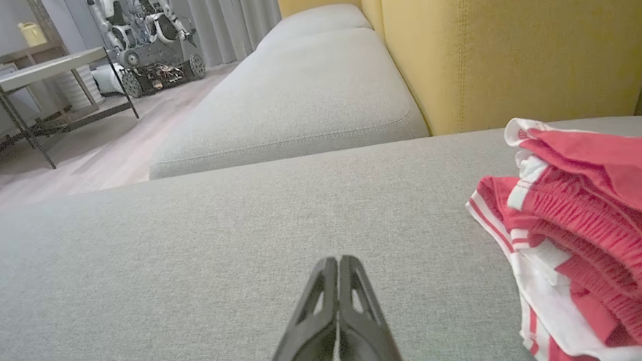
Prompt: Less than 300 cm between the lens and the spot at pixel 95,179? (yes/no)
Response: yes

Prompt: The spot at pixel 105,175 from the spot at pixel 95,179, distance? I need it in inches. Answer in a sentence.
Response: The actual distance between the spot at pixel 105,175 and the spot at pixel 95,179 is close to 1.9 in.

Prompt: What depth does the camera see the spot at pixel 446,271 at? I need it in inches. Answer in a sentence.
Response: The spot at pixel 446,271 has a depth from the camera of 9.7 in.

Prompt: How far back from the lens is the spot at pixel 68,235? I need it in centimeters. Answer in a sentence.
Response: The range from the camera to the spot at pixel 68,235 is 42.2 cm.

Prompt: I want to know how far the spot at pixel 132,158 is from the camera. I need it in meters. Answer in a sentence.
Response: The estimated depth of the spot at pixel 132,158 from the camera is 1.861 m.

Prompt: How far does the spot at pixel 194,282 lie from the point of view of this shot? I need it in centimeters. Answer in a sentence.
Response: The estimated depth of the spot at pixel 194,282 from the camera is 29.1 cm.

